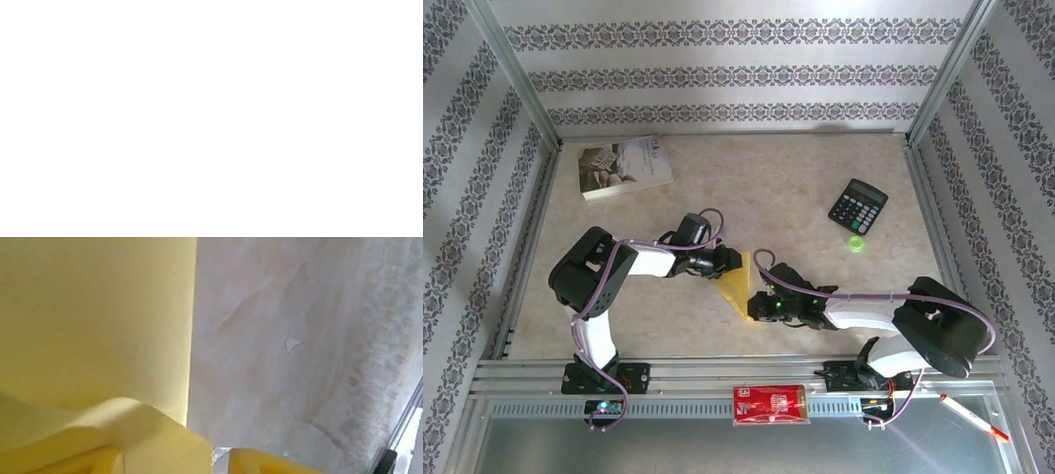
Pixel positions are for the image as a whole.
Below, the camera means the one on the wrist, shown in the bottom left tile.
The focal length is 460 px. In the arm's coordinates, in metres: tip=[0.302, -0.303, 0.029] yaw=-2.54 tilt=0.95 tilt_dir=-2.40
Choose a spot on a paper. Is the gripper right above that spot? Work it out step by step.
Paper: at (19, 289)
Spot straight below the gripper: (132, 449)
Offset right in the image ≈ -0.023 m
Offset up in the image ≈ 0.041 m
Image right, in the arm's axes = (cos(yaw), sin(yaw)) = (cos(-2.54), sin(-2.54)) = (-0.824, -0.566)
Image up, in the arm's axes = (-sin(yaw), cos(yaw)) = (0.566, -0.824)
Move = offset right * image right + offset up * image up = -0.023 * (-0.824, -0.566) + 0.041 * (0.566, -0.824) = (0.042, -0.021) m
New position = tip + move = (0.302, -0.303) + (0.042, -0.021) = (0.344, -0.324) m
Length of the move = sqrt(0.042^2 + (-0.021)^2) = 0.047 m
Lined up (within 0.02 m)? 0.047 >= 0.02, so no
